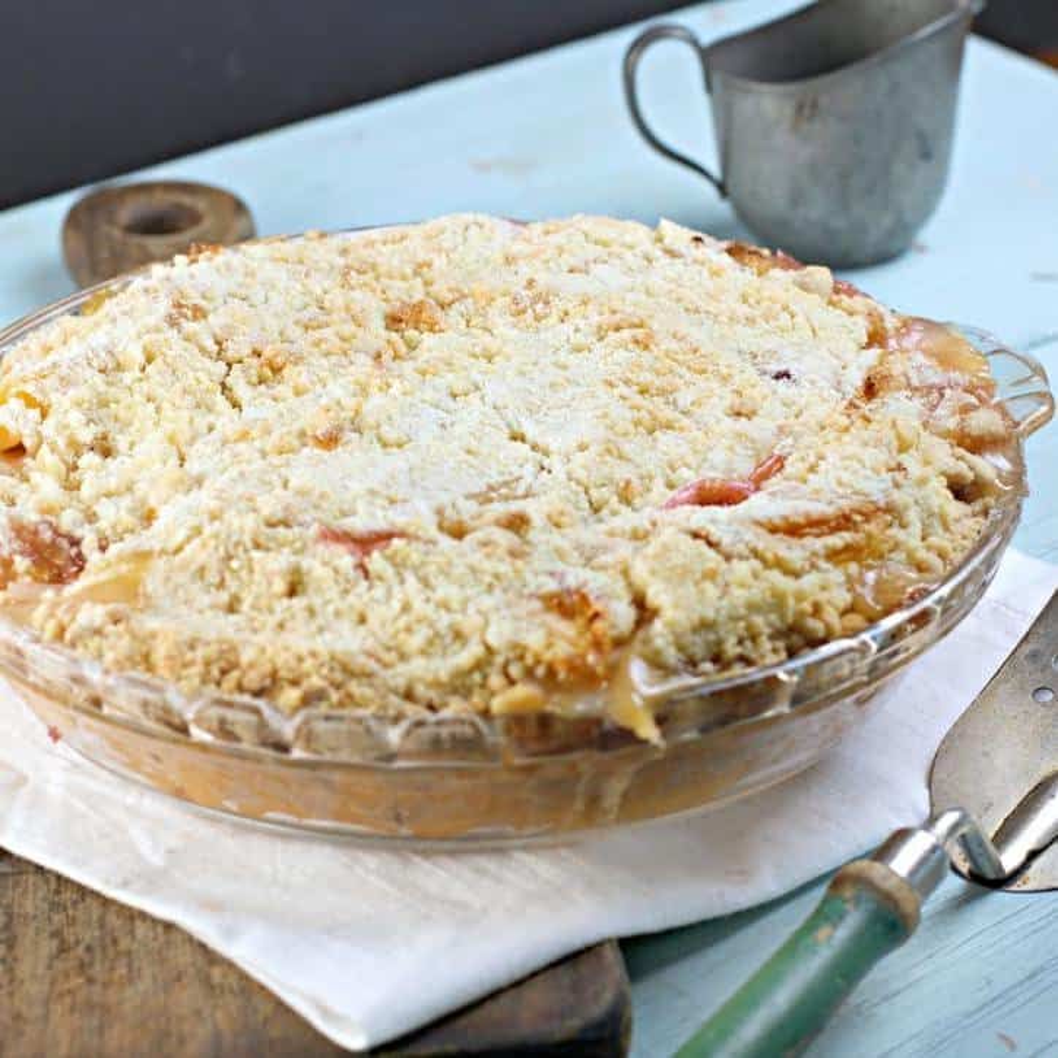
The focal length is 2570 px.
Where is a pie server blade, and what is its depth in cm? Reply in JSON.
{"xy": [1009, 760], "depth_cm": 50.2}
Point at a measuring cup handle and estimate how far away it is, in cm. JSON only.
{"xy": [633, 97], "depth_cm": 72.8}
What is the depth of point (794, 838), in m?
0.49
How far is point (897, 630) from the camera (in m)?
0.47
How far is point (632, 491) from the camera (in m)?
0.49
